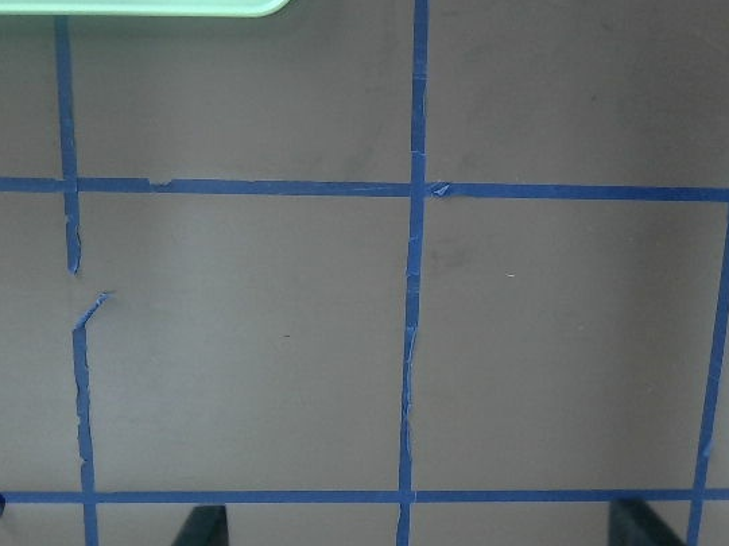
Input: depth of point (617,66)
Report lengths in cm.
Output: Around 44.7 cm
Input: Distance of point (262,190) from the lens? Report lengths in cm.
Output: Around 45.0 cm
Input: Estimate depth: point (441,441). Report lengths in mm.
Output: Around 488 mm
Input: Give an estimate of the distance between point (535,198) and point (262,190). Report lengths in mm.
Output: Around 199 mm
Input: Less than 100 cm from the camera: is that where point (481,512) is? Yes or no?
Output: Yes
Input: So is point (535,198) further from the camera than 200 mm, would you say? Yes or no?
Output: Yes
